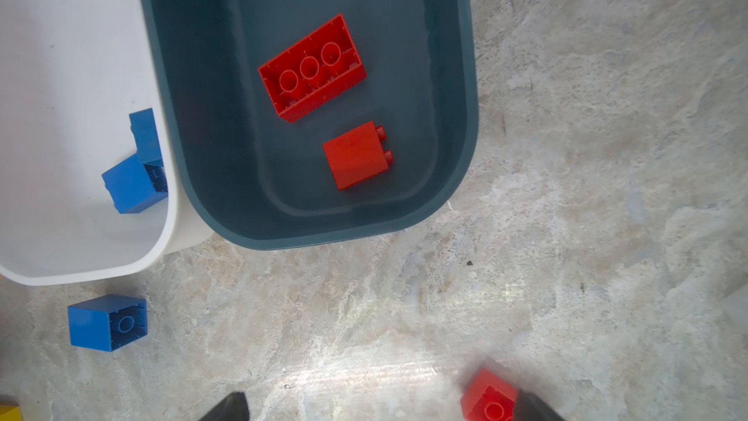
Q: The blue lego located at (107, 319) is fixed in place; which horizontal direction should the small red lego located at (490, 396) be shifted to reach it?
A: Left
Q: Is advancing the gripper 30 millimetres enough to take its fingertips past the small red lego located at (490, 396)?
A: No
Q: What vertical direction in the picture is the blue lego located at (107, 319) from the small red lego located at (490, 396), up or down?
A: Up
